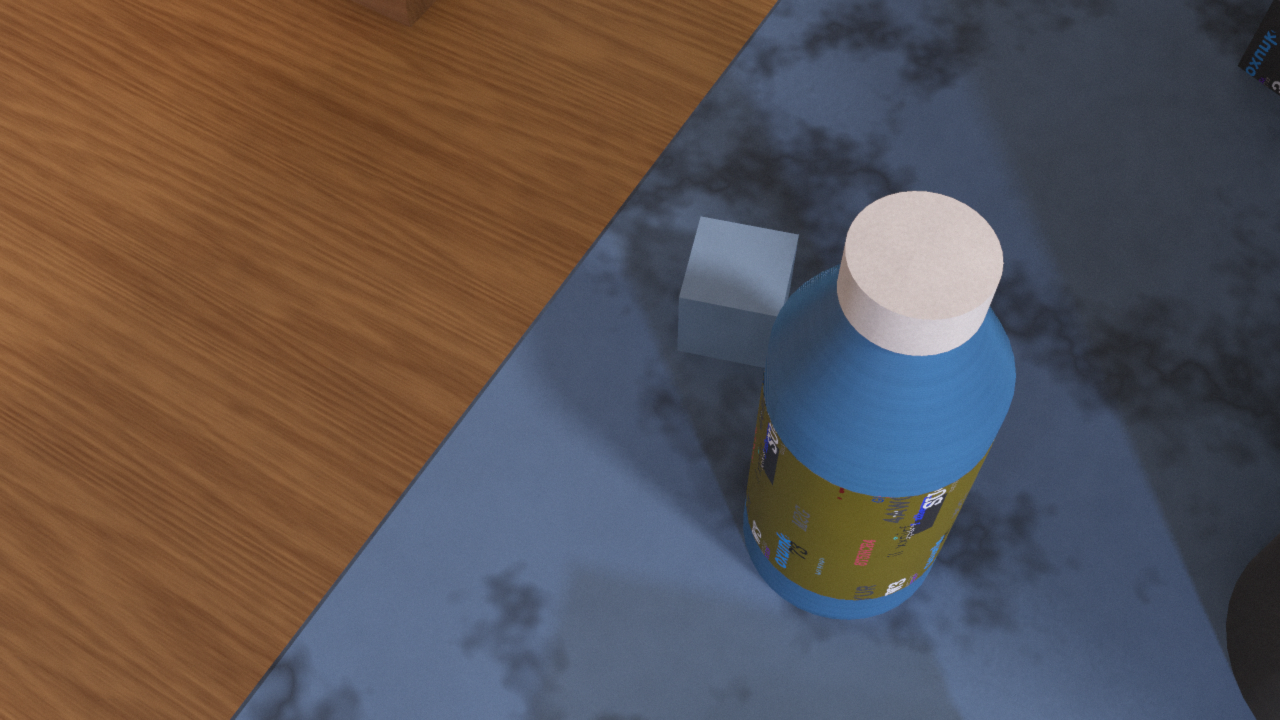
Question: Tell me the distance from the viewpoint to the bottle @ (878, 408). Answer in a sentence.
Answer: The camera is 10.4 in from the bottle @ (878, 408).

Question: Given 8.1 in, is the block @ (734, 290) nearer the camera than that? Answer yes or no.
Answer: no

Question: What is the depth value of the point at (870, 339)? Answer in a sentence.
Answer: It's 10.1 in away.

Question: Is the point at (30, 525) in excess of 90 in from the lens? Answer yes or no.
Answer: no

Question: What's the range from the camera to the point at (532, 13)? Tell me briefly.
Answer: Close to 57.4 in.

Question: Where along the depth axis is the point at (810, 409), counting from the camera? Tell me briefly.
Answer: Maybe 10.8 in.

